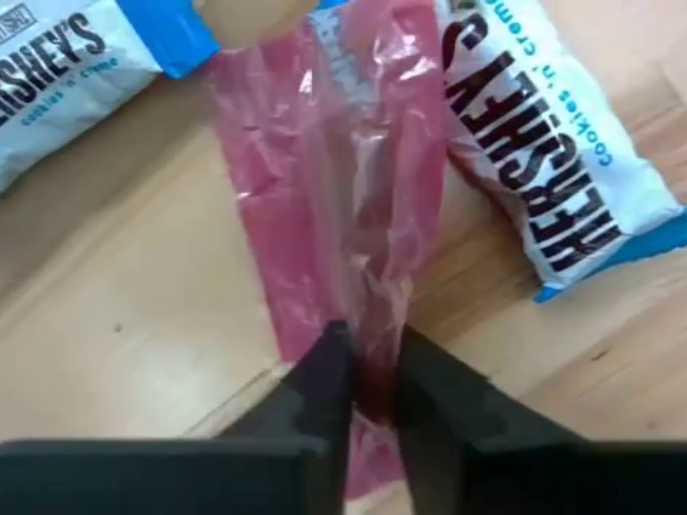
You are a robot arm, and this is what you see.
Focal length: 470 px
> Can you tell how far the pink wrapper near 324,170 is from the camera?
88 millimeters
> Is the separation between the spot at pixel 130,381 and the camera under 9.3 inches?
yes
